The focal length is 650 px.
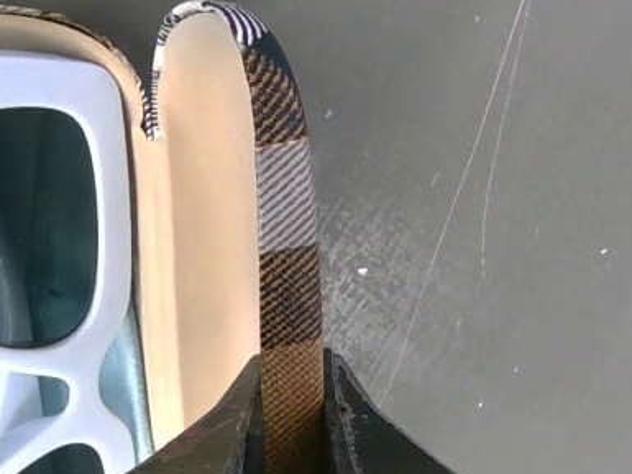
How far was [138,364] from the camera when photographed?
0.154 metres

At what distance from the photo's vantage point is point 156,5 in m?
0.167

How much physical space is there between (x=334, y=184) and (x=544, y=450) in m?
0.123

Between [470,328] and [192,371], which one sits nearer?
[192,371]

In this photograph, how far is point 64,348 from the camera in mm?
139

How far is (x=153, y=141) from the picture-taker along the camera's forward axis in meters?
0.145

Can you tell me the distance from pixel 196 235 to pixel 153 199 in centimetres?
1.3

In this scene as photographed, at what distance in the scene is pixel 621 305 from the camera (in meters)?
0.214

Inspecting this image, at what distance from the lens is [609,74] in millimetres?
194

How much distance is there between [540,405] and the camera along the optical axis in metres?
0.217

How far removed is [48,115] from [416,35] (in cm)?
10.0

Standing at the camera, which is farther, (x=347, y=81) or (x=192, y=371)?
(x=347, y=81)

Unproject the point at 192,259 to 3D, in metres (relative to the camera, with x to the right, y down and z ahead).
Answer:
(-0.028, 0.005, 0.147)

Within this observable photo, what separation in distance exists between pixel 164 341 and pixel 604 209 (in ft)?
0.465

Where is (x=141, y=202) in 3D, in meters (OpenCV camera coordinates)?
(-0.040, -0.008, 0.148)

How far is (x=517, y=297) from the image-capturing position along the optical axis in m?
0.206

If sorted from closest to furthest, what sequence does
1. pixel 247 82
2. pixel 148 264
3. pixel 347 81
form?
pixel 247 82, pixel 148 264, pixel 347 81

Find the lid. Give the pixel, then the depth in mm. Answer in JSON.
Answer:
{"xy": [283, 207], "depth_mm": 99}
